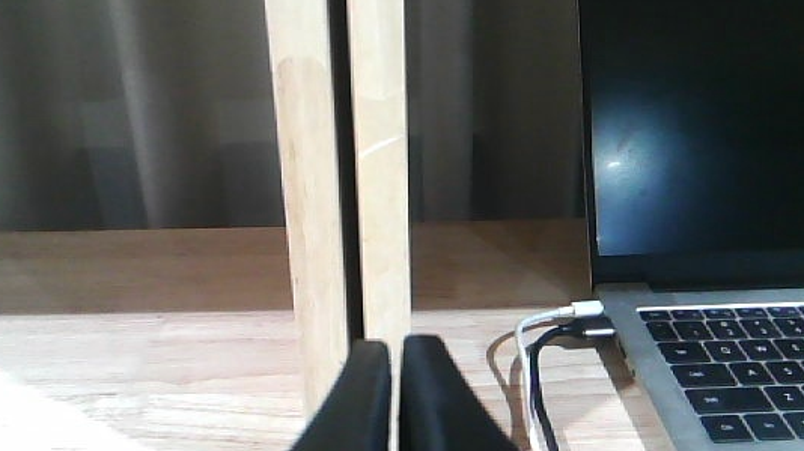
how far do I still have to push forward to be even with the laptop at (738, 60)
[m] 0.366 m
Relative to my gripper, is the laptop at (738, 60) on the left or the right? right
